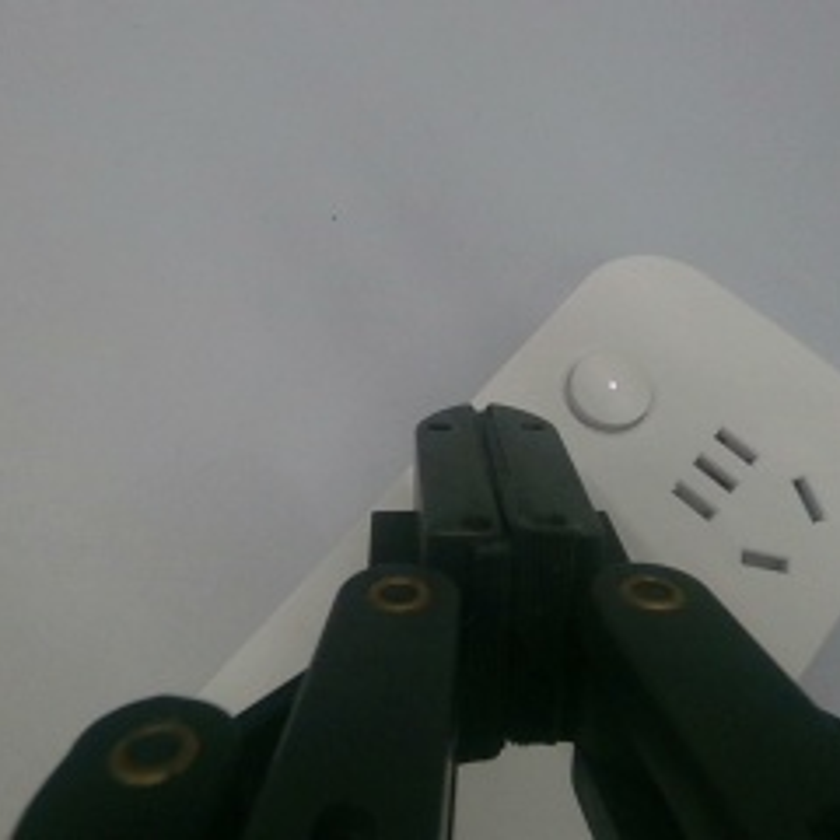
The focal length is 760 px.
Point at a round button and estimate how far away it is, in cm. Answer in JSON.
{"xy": [607, 390], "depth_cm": 12.9}
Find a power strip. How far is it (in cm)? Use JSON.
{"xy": [740, 456], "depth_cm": 12.8}
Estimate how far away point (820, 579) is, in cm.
12.1
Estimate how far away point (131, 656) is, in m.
0.144
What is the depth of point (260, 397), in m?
0.163
